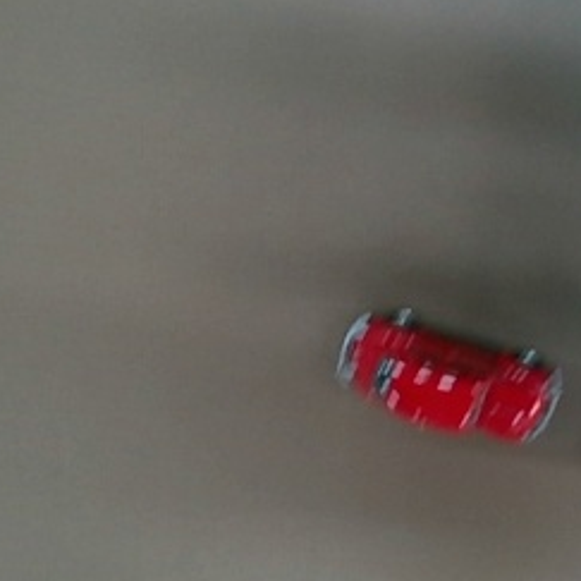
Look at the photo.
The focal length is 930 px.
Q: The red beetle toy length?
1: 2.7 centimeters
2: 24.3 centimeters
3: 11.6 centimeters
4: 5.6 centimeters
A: 3
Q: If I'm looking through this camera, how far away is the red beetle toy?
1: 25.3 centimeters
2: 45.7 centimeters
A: 2
